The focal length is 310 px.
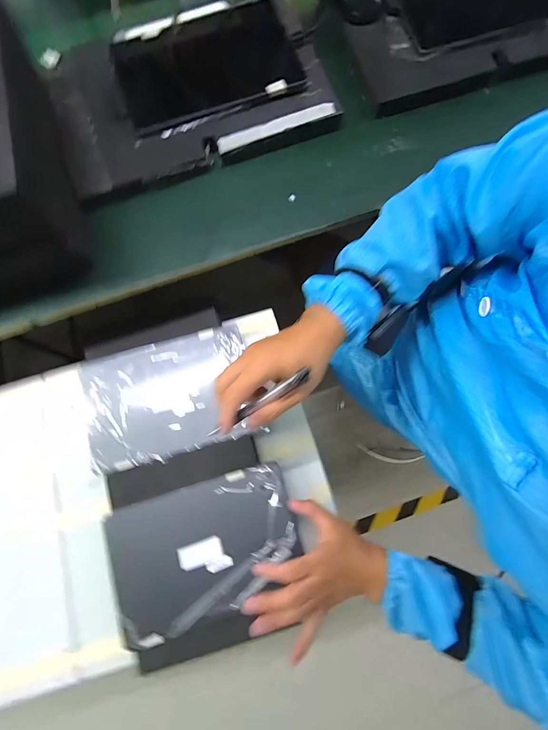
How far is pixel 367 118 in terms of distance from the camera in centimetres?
46.9

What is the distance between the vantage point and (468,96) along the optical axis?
1.553ft

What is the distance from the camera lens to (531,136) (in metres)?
0.29

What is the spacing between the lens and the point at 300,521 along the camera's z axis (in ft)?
1.37

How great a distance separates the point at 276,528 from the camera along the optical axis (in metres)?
0.42

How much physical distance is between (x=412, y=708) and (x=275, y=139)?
6.001ft

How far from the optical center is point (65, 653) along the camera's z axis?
427 mm

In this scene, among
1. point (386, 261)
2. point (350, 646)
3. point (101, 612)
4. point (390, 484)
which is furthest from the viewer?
point (350, 646)

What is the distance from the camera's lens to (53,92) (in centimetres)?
45.0

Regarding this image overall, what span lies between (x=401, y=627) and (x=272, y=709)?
1308 mm

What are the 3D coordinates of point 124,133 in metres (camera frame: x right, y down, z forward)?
(-0.213, -0.330, 0.449)

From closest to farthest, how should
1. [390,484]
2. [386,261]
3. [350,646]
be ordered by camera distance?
[386,261], [390,484], [350,646]

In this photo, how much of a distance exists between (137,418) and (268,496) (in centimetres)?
22.2

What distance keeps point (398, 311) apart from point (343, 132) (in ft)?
0.98

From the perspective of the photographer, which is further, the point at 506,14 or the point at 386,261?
the point at 506,14

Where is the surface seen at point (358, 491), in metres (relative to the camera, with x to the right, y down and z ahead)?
(0.274, 0.409, 1.018)

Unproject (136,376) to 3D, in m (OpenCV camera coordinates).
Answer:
(-0.210, 0.018, 0.481)

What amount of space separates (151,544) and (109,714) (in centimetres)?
127.8

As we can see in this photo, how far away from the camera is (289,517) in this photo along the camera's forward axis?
1.374 feet

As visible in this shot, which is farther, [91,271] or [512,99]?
[512,99]

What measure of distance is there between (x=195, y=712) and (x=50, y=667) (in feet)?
3.83

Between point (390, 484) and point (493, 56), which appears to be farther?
point (390, 484)

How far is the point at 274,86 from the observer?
446mm
